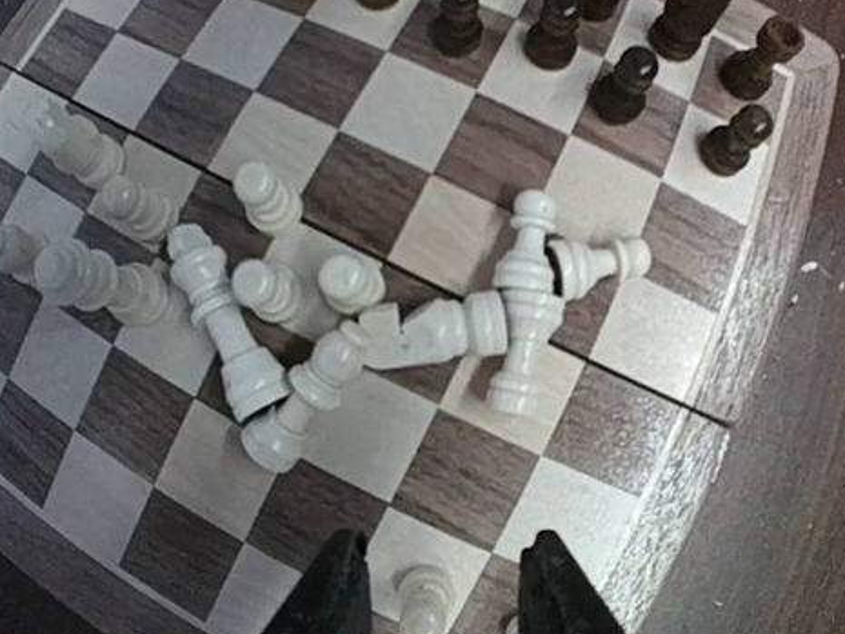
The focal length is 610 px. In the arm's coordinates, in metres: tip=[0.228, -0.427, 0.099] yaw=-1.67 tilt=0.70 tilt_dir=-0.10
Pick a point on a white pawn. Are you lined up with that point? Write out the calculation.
White pawn: pixel (273, 206)
Spot straight below the gripper: (445, 504)
Gap right in the picture ≈ -0.045 m
Gap up in the picture ≈ 0.076 m
Picture right, in the arm's axes = (cos(yaw), sin(yaw)) = (cos(-1.67), sin(-1.67)) = (-0.099, -0.995)
Picture up, in the arm's axes = (-sin(yaw), cos(yaw)) = (0.995, -0.099)
Move = gap right · picture right + gap up · picture up = -0.045 · (-0.099, -0.995) + 0.076 · (0.995, -0.099) = (0.080, 0.037) m
Target = tip + move = (0.228, -0.427) + (0.080, 0.037) = (0.308, -0.390) m
Distance to move = √(0.080² + 0.037²) = 0.088 m
Lined up (within 0.02 m)? 0.088 ≥ 0.02, so no
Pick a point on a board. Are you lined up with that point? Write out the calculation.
Board: pixel (80, 424)
Spot straight below the gripper: (445, 504)
Gap right in the picture ≈ -0.108 m
Gap up in the picture ≈ 0.015 m
Picture right, in the arm's axes = (cos(yaw), sin(yaw)) = (cos(-1.67), sin(-1.67)) = (-0.099, -0.995)
Picture up, in the arm's axes = (-sin(yaw), cos(yaw)) = (0.995, -0.099)
Move = gap right · picture right + gap up · picture up = -0.108 · (-0.099, -0.995) + 0.015 · (0.995, -0.099) = (0.026, 0.106) m
Target = tip + move = (0.228, -0.427) + (0.026, 0.106) = (0.254, -0.321) m
Distance to move = √(0.026² + 0.106²) = 0.109 m
Lined up (within 0.02 m)? 0.109 ≥ 0.02, so no
